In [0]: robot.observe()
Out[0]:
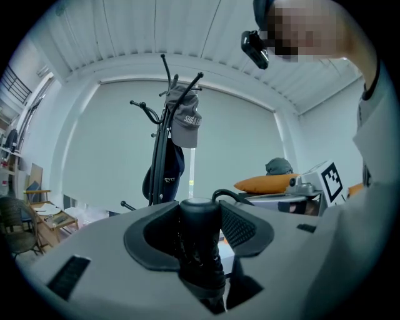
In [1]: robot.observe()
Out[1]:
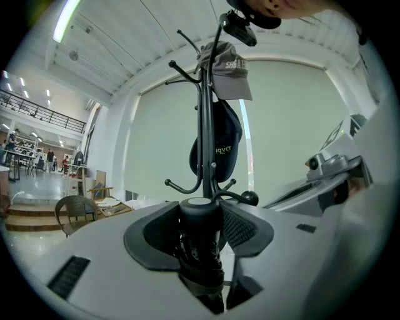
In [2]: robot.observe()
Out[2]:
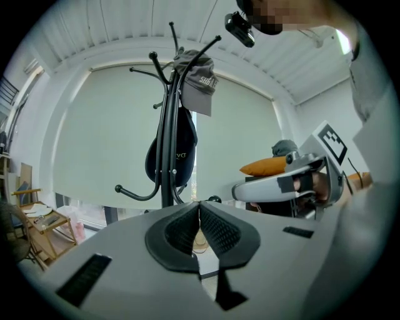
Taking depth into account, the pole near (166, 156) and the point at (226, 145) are 0.90m apart.
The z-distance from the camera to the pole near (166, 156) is 0.22m.
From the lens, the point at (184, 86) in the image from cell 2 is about 0.27m away.
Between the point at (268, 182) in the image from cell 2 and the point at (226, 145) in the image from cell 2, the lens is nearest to the point at (268, 182) in the image from cell 2.
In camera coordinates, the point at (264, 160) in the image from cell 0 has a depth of 1.27m.
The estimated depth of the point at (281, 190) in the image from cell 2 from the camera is 0.08m.
